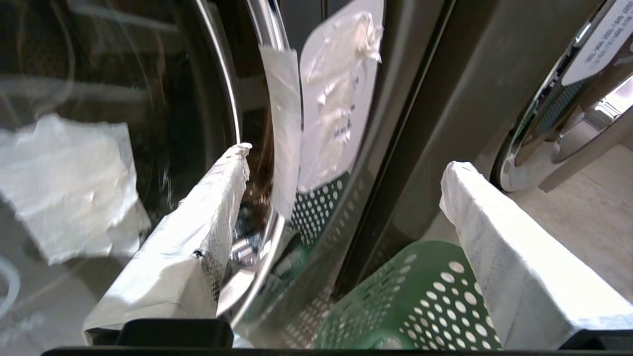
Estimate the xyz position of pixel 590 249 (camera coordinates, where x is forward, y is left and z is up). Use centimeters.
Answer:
(87.6, -76.2, -19.0)

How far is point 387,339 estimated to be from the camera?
0.610m

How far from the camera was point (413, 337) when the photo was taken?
0.563 meters

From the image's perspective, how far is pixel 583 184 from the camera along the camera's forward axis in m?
1.061

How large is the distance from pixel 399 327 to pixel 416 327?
43 mm

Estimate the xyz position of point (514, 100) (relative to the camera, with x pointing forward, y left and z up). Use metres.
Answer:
(0.289, -0.181, 0.074)

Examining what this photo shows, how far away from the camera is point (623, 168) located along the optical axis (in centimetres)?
114.6

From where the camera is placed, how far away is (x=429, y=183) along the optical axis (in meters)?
0.352

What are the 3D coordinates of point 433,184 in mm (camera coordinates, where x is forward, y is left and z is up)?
(356, -131, -4)

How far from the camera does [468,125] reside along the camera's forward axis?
29.9 cm

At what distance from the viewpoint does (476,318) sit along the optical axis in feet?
1.455

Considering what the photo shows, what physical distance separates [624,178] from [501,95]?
4.086ft

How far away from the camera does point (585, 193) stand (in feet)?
3.386

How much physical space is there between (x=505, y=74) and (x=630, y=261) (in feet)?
3.212

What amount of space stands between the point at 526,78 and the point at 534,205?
0.848 meters

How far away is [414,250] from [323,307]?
153mm

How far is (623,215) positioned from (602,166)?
22.9 cm

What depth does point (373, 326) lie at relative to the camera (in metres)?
0.608
